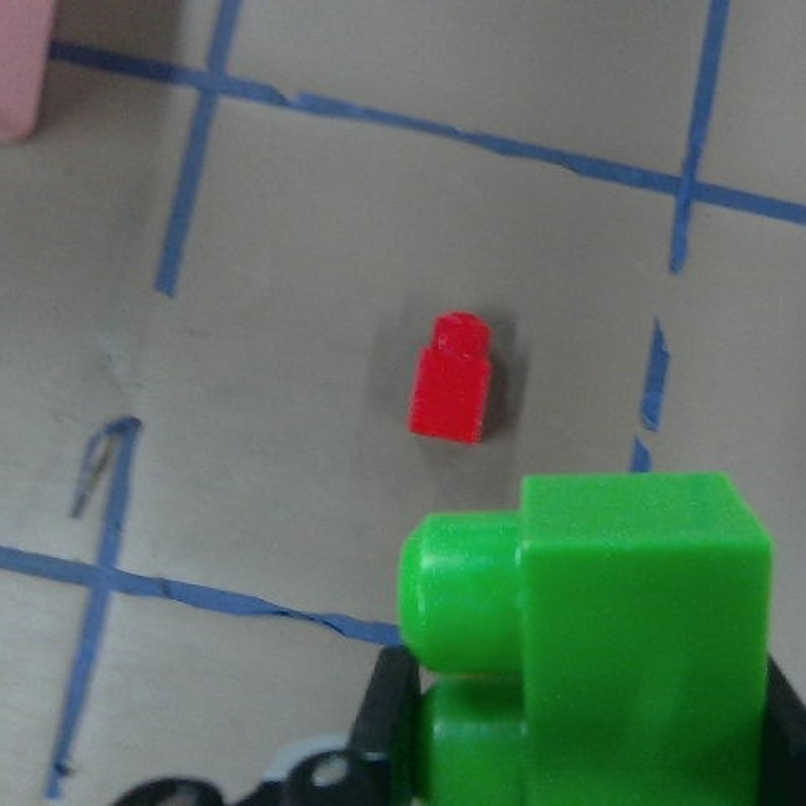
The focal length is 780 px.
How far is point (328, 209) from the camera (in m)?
0.38
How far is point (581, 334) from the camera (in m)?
0.38
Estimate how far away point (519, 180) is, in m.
0.38
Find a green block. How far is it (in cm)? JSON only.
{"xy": [607, 603], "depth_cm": 11.5}
